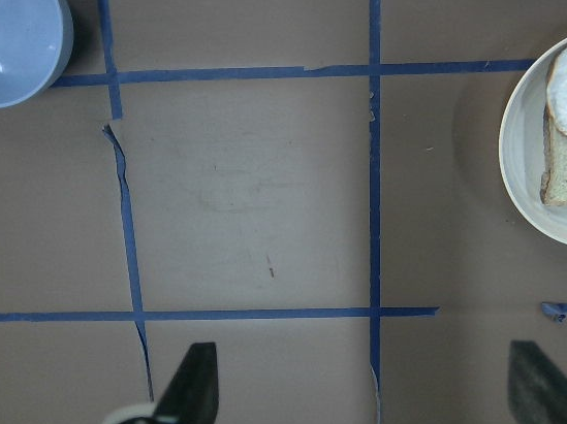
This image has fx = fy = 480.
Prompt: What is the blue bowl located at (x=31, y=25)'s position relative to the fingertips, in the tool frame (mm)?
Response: left by 277, then up by 171, then forward by 292

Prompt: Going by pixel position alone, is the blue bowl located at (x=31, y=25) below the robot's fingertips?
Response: no

